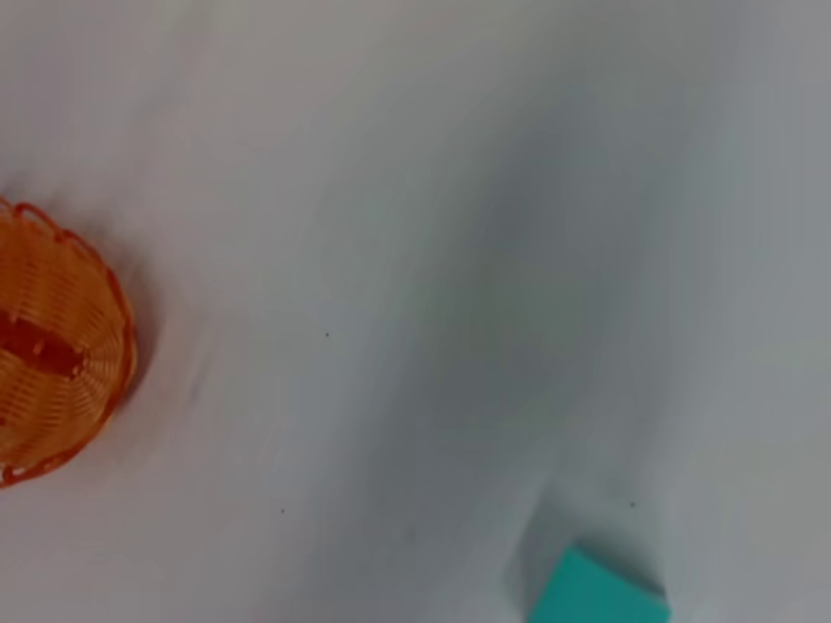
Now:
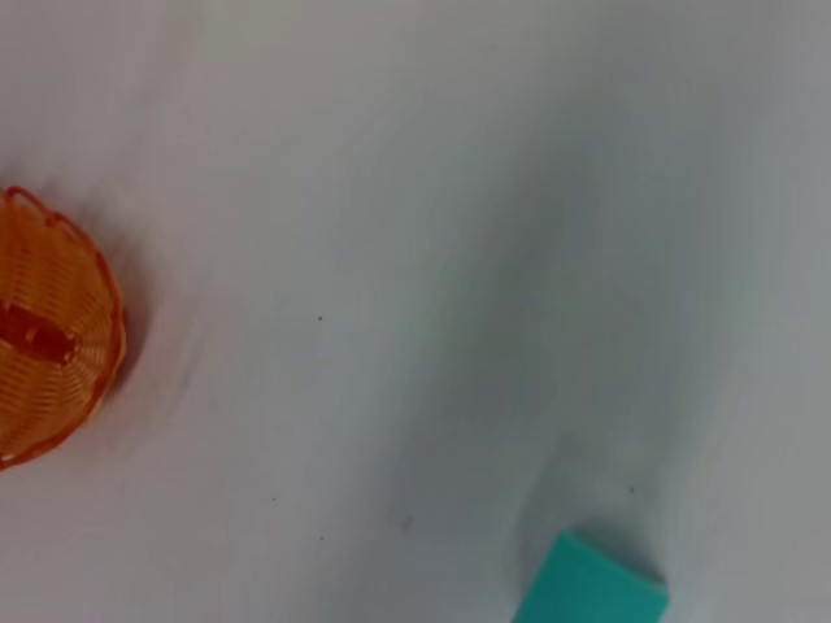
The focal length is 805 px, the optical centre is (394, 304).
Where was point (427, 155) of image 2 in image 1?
[433, 173]
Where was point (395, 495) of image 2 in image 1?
[401, 508]
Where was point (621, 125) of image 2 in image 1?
[623, 146]
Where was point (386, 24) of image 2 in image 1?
[391, 43]
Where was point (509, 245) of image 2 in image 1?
[513, 263]
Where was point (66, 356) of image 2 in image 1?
[75, 370]
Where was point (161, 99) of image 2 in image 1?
[167, 115]
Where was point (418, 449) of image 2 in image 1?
[424, 463]
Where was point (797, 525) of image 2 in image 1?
[793, 537]
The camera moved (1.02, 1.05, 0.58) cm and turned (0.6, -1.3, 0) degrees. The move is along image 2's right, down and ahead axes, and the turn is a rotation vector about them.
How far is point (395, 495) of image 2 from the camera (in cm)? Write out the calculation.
Same point in image 1: (401, 508)
Lens distortion: small
Without the rotation = (401, 508) rotated by (-0.6, 1.3, 0) degrees = (419, 517)
Parallax in x = 419 − 395 = 24 px
Pixels from centre = 419 − 394 = 25 px
Depth = (focal length × move right − pixels from centre × move ahead) ÷ parallax = (805 × 1.02 − 25 × 0.58) ÷ 24 = (821.1 − 14.5) ÷ 24 = 806.6 ÷ 24 = 33.6 cm
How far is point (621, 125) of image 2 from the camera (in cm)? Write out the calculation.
Same point in image 1: (623, 146)
Lens distortion: small
Without the rotation = (623, 146) rotated by (-0.6, 1.3, 0) degrees = (642, 154)
Parallax in y = 154 − 125 = 29 px
Pixels from centre = 154 − 304 = -150 px
Depth = (focal length × move down − pixels from centre × move ahead) ÷ parallax = (805 × 1.05 − (-150) × 0.58) ÷ 29 = (845.25 − (-87)) ÷ 29 = 932.25 ÷ 29 = 32.1 cm
